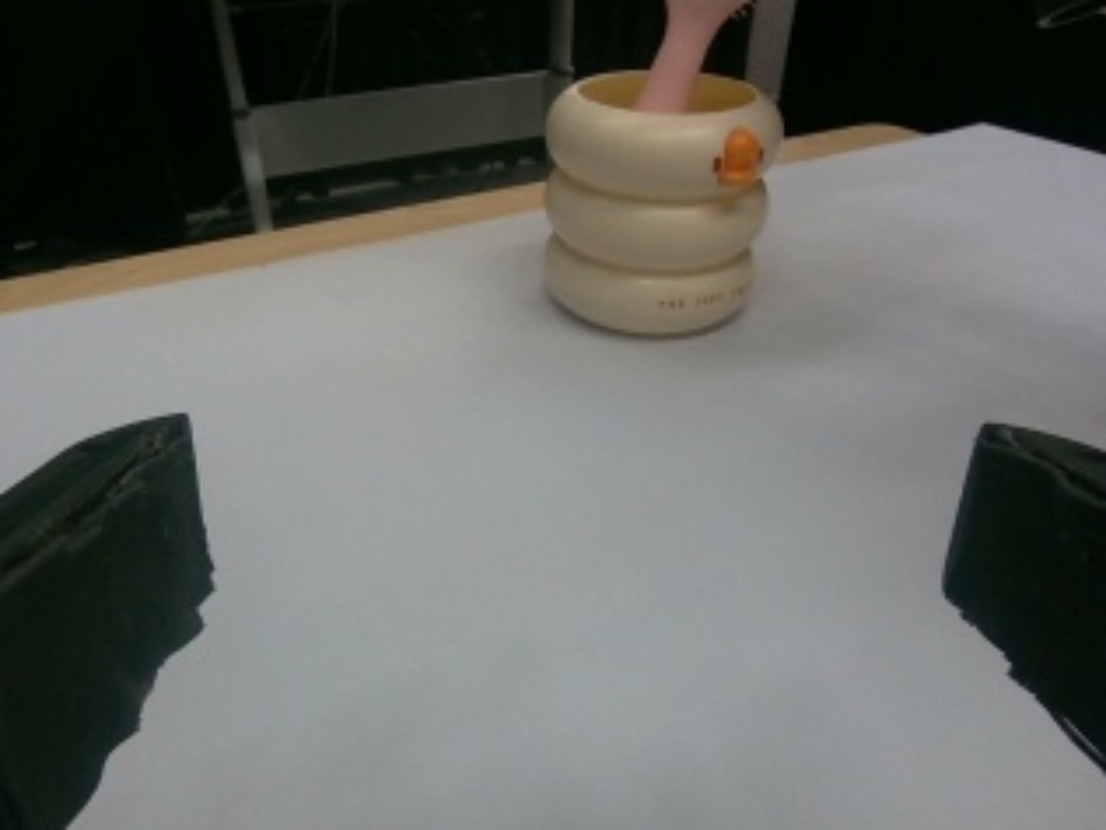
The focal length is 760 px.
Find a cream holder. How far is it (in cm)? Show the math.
Pixel: (656, 190)
Edges: (654, 334), (665, 114)
Size in the image = √((665 - 654)² + (334 - 114)²) = 220 px
True size ≈ 9.4 cm
Depth = focal length · true size / size in the image = 760 · 9.4 / 220 = 32.5 cm
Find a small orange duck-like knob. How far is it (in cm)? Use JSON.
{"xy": [736, 162], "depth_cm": 30.3}
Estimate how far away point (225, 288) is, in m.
0.405
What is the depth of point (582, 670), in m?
0.211
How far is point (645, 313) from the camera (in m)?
0.343
